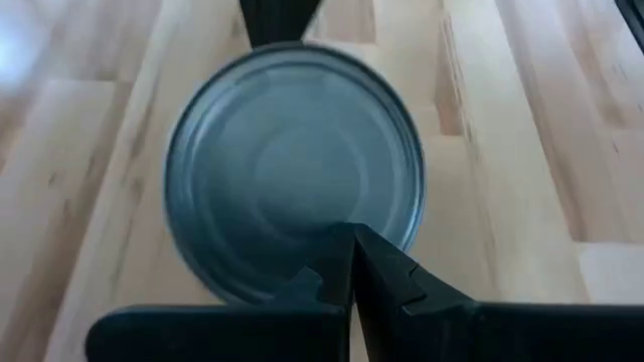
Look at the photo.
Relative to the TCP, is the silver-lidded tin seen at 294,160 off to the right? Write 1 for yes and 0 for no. 0
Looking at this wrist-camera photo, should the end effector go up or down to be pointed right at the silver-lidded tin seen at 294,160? up
